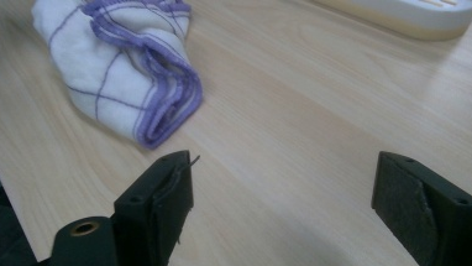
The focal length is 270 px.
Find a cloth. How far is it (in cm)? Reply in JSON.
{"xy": [113, 38], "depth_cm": 18.6}
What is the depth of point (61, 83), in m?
0.233
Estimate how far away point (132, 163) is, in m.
0.179
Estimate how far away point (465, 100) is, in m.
0.184
